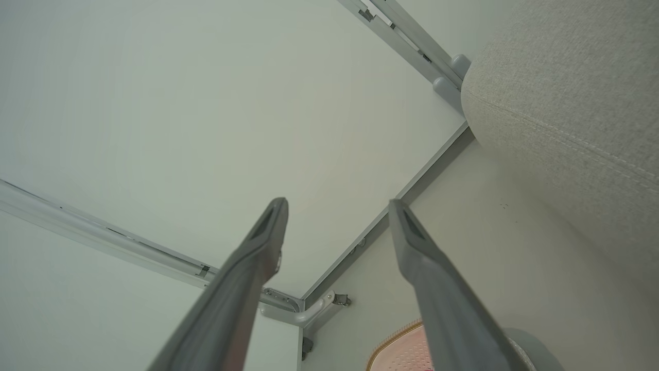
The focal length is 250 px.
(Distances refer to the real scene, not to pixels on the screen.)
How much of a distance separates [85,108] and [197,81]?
0.327 meters

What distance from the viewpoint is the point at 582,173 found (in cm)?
20.4

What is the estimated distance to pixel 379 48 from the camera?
0.629m

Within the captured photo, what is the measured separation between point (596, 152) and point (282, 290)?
40.84 inches

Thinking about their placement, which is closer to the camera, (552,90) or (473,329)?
(473,329)

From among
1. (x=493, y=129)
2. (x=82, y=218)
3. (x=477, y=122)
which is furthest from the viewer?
(x=82, y=218)

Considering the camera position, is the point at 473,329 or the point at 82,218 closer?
the point at 473,329

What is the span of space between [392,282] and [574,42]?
697 mm

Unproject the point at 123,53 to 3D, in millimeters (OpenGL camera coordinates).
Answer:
(-508, 325, -603)

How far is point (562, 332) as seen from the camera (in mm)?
384

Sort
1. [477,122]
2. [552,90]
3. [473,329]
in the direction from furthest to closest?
[477,122] → [552,90] → [473,329]

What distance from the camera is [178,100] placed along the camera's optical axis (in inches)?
26.18

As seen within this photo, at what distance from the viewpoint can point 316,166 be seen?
776mm

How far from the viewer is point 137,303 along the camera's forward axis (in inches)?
27.08

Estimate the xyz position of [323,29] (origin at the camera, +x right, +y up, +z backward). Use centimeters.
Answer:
(-1.2, 37.7, -60.4)

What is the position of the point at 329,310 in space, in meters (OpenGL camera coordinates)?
(0.002, -0.489, -0.975)

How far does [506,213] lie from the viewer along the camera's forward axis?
56.1 cm

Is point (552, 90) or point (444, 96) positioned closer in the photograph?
point (552, 90)

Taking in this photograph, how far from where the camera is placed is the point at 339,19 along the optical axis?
595 mm

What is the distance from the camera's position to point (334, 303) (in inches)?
34.58

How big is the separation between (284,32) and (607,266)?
30.44 inches

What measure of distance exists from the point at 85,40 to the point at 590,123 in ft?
3.101
